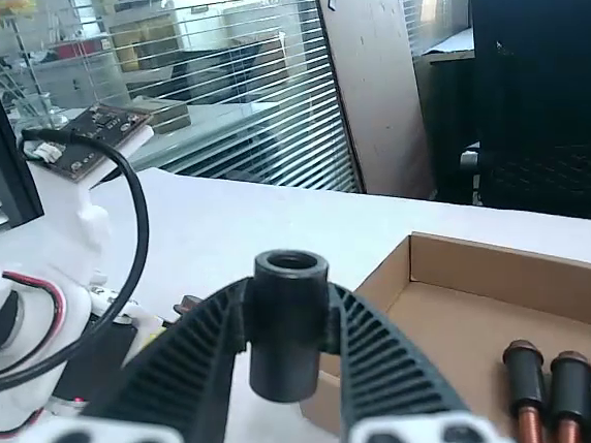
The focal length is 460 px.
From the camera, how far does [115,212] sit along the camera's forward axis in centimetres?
59.6

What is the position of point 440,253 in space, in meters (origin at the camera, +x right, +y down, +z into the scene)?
(0.103, 0.023, 0.330)

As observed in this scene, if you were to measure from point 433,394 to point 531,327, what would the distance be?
0.224m

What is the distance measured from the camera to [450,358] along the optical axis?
0.269 metres

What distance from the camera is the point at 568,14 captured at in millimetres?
595

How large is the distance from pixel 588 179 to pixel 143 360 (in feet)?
2.475

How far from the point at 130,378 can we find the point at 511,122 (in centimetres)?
73.8

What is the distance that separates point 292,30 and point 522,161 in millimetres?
616

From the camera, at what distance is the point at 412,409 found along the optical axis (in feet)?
0.275

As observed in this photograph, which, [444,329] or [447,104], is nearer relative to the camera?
[444,329]

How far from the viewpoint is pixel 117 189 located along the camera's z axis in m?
0.677

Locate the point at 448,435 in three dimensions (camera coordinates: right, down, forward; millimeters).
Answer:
(26, 36, 78)

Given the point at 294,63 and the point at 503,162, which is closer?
the point at 503,162

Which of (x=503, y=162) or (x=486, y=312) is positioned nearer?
(x=486, y=312)

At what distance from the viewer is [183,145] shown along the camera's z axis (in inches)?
33.13

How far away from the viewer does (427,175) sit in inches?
54.06

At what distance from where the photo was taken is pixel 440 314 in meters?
0.303
